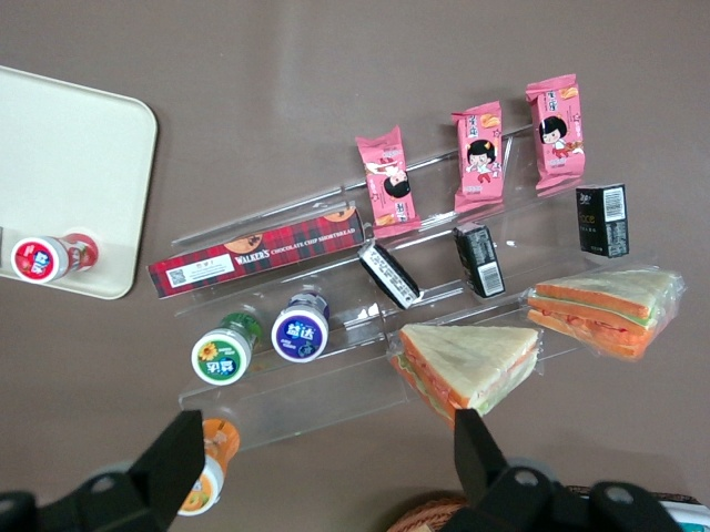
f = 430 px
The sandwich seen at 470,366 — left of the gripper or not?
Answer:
no
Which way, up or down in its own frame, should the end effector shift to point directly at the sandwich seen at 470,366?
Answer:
down
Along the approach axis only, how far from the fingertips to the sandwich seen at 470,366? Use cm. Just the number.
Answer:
21
